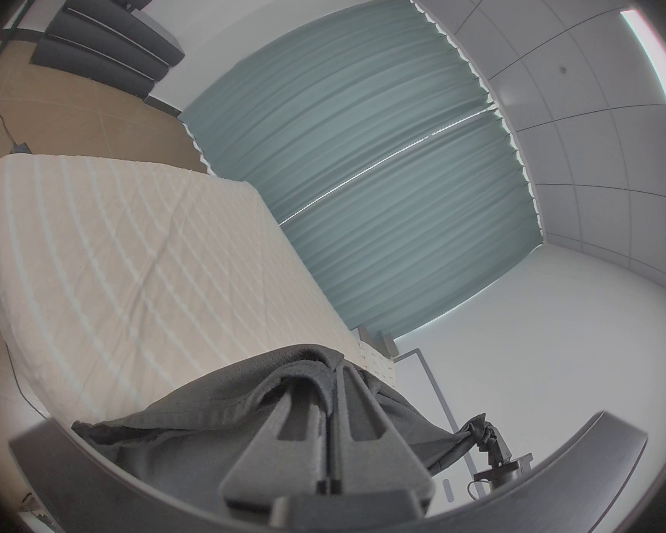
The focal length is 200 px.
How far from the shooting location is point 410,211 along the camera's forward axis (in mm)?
1712

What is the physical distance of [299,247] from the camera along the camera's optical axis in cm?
184.3

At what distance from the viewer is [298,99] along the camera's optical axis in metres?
1.427

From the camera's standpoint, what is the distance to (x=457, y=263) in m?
1.851

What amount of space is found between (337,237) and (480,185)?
152.5 cm

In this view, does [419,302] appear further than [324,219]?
Yes

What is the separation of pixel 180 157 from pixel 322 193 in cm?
127.8

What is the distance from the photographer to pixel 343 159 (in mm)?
1594

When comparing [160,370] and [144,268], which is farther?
[144,268]

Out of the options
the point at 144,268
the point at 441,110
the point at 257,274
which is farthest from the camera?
the point at 441,110

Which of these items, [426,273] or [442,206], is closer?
[442,206]

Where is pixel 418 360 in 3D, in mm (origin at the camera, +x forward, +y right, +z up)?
(1658, 786, -865)

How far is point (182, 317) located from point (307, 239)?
58.10 inches

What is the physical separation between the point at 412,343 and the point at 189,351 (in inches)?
79.25

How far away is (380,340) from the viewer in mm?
2076

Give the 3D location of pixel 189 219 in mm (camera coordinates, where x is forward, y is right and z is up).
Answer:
(570, -490, 159)

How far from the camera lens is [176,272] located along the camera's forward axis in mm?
438

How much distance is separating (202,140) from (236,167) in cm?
53.0

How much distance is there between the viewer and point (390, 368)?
1660mm

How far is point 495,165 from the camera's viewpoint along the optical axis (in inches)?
60.14

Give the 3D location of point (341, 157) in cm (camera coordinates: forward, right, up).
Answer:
(158.9, 7.6, 94.4)

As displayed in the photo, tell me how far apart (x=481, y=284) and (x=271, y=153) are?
2.544 m

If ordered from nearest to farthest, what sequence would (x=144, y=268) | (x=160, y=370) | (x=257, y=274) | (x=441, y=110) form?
(x=160, y=370), (x=144, y=268), (x=257, y=274), (x=441, y=110)
